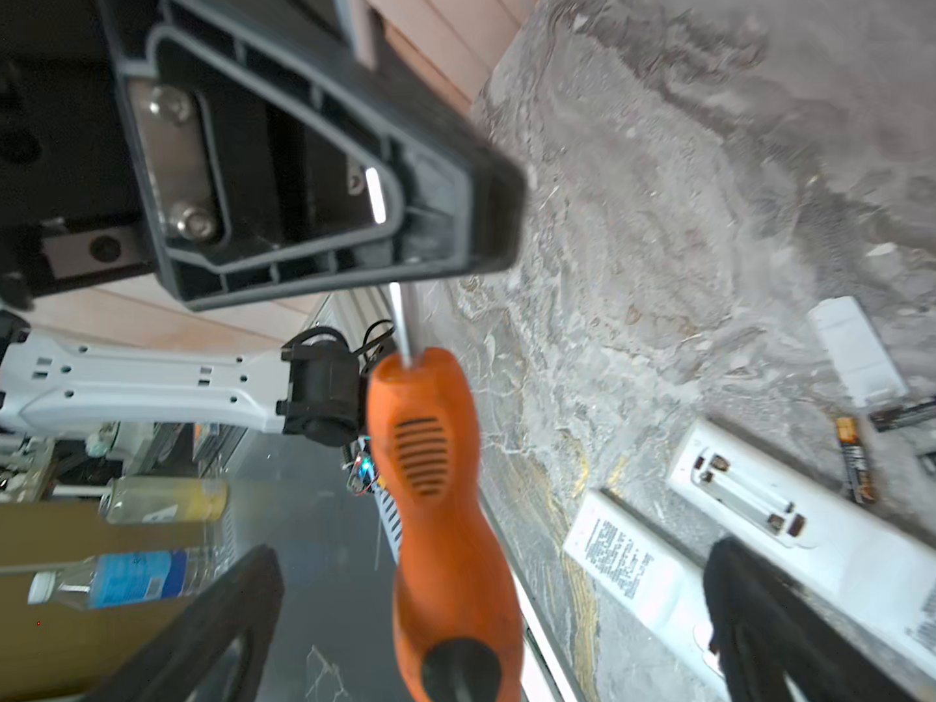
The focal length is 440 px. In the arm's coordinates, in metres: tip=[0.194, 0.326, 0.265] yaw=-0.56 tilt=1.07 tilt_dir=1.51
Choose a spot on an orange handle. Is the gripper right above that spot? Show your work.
Orange handle: at (439, 511)
Where the gripper would land: (482, 568)
Error right in the image ≈ 0.000 m
Error up in the image ≈ 0.011 m
Image right, in the arm's axes = (cos(yaw), sin(yaw)) = (cos(-0.56), sin(-0.56)) = (0.847, -0.531)
Image up, in the arm's axes = (-sin(yaw), cos(yaw)) = (0.531, 0.847)
Move = error right × image right + error up × image up = 0.000 × (0.847, -0.531) + 0.011 × (0.531, 0.847) = (0.006, 0.009) m
Goal = tip + move = (0.194, 0.326) + (0.006, 0.009) = (0.200, 0.335) m
Distance to move = √(0.006² + 0.009²) = 0.011 m
Lined up (within 0.02 m)? 0.011 < 0.02, so yes
